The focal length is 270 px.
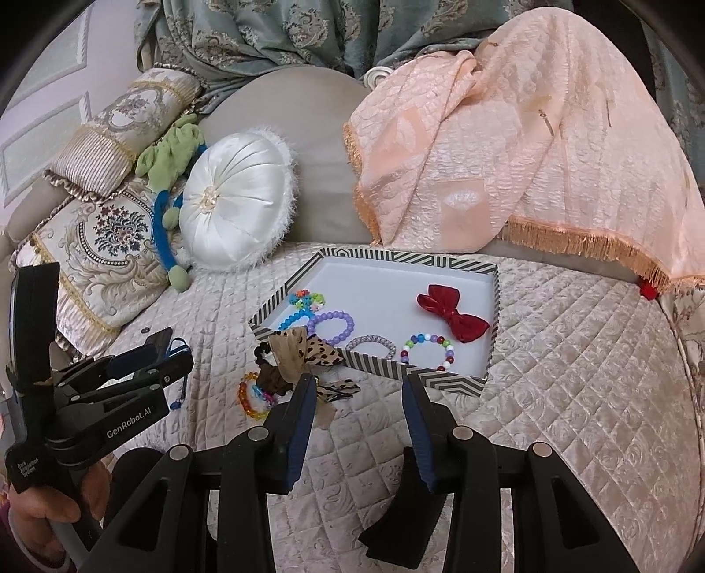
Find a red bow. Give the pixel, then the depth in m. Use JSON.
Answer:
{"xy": [454, 311], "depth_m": 0.350}

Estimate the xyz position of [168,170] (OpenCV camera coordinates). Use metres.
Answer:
(-0.601, -0.458, 0.637)

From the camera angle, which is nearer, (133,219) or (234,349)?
(234,349)

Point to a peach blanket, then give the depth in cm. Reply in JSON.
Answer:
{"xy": [507, 154], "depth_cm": 36.3}

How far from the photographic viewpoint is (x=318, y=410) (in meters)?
0.29

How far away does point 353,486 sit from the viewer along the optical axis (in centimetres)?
21.8

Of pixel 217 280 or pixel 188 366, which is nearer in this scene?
pixel 188 366

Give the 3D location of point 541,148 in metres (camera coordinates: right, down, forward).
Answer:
(0.322, -0.282, 0.322)

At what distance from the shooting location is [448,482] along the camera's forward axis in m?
0.06

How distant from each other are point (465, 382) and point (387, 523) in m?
0.16

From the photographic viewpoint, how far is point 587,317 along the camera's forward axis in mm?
312

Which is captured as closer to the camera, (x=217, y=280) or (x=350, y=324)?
(x=350, y=324)

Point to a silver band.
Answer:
(372, 344)

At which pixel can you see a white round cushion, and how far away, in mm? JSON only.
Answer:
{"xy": [238, 199], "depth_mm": 537}

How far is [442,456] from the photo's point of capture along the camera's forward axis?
0.07m

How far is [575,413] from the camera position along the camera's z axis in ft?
0.71

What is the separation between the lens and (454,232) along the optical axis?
481 millimetres

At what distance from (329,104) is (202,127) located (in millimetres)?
533

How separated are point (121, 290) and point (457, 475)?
0.79m

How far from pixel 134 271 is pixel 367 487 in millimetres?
740

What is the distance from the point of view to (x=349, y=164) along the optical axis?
551mm

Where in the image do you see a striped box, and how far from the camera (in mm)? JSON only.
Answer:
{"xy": [379, 368], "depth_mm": 307}

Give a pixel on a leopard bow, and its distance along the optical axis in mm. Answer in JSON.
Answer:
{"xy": [309, 353], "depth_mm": 285}
